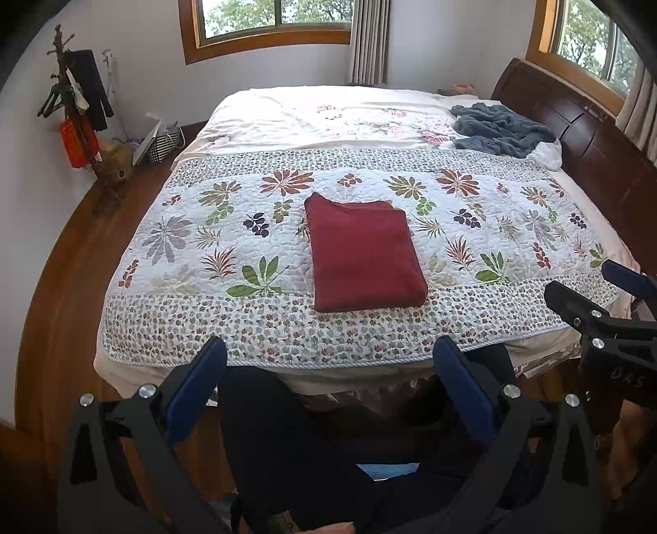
| the crumpled grey-blue blanket located at (x=497, y=130) z-depth | 96.5 centimeters |
| the dark red garment located at (x=364, y=255) z-depth | 52.9 centimeters |
| the floral quilt located at (x=197, y=247) z-depth | 57.6 centimeters |
| the basket located at (x=164, y=144) z-depth | 175.9 centimeters |
| pixel (x=220, y=132) z-depth | 101.0 centimeters |
